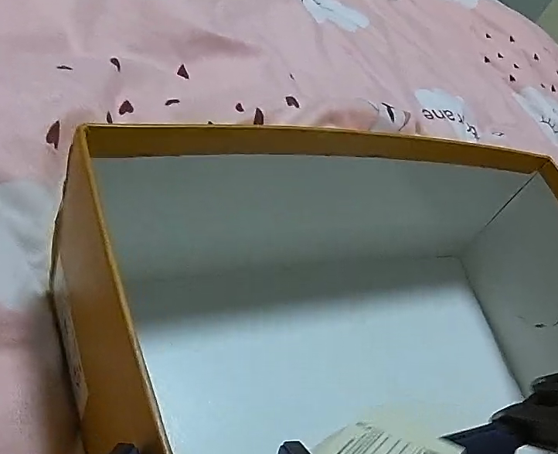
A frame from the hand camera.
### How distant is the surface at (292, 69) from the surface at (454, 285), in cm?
23.2

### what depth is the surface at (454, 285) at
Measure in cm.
40.1

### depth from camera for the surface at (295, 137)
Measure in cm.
24.8

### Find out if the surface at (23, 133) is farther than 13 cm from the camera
yes

